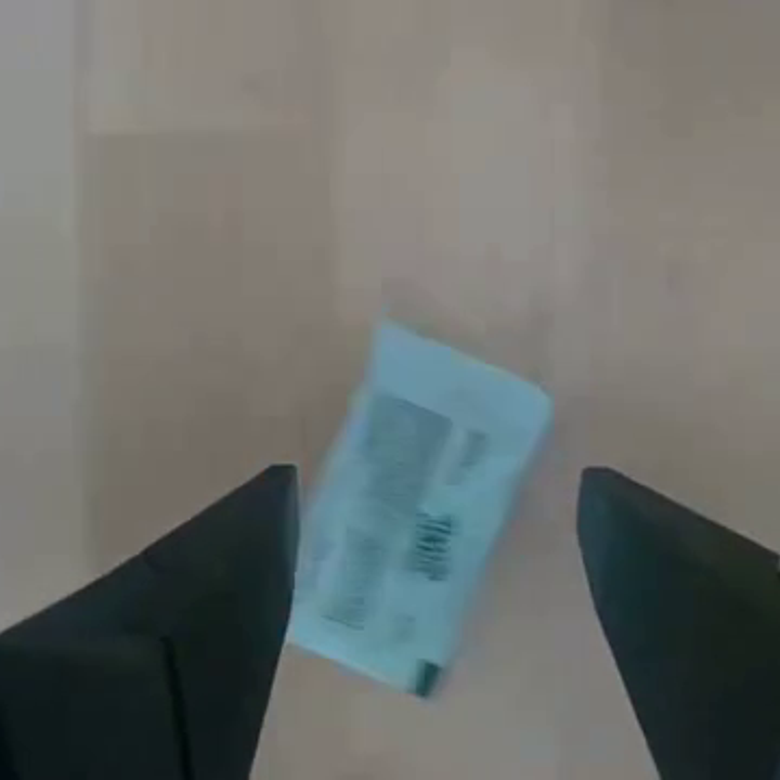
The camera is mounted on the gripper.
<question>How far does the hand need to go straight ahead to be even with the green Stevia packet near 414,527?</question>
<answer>To be level with the green Stevia packet near 414,527, the gripper must still advance 0.5 in.</answer>
